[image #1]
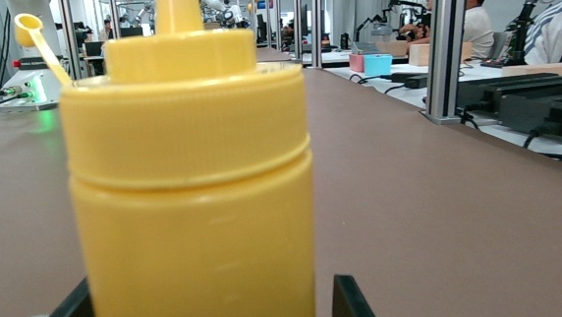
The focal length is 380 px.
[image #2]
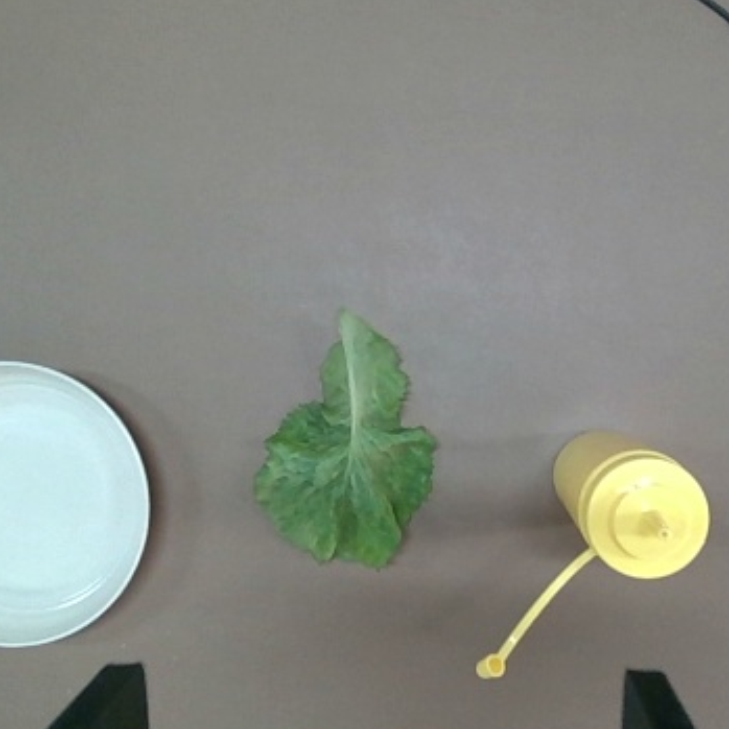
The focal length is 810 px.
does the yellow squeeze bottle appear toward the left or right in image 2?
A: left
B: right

B: right

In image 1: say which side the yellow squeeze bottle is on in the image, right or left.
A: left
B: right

A: left

